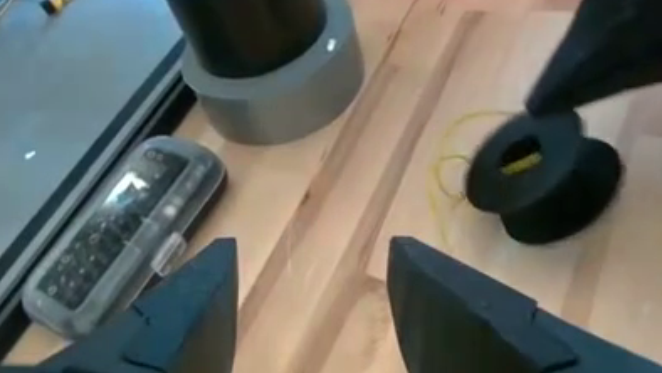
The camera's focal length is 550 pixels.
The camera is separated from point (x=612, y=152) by 30 centimeters.
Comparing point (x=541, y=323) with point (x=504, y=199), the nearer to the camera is point (x=541, y=323).
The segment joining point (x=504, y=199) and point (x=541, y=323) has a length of 23 centimeters.
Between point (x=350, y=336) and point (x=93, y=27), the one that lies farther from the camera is point (x=93, y=27).
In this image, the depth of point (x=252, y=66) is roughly 38 centimeters.
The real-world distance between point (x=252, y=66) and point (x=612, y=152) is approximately 22 centimeters.
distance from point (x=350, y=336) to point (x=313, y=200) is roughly 10 centimeters
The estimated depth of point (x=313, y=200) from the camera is 37 centimeters.
